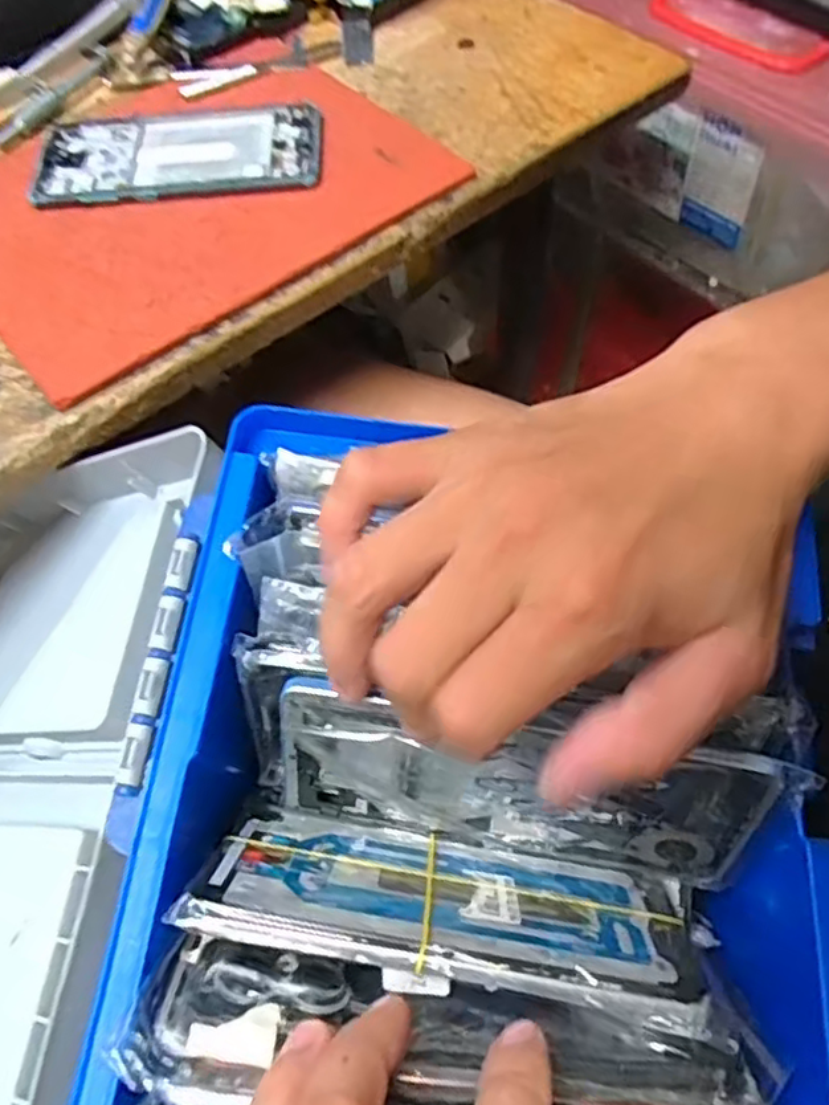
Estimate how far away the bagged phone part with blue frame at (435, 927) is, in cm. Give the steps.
Edge pixels: (193, 879), (701, 966)
Real span ≈ 17.3 cm
Apparent span = √((701 − 193)² + (966 − 879)²) = 515 px
Focal length ≈ 800 px
Depth = focal length × real span ÷ apparent span = 800 × 17.3 ÷ 515 = 26.9 cm
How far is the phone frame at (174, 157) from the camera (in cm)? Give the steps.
Edge pixels: (36, 168), (322, 146)
Real span ≈ 16.0 cm
Apparent span = √((322 − 36)² + (168 − 146)²) = 287 px
Depth = focal length × real span ÷ apparent span = 800 × 16.0 ÷ 287 = 44.6 cm
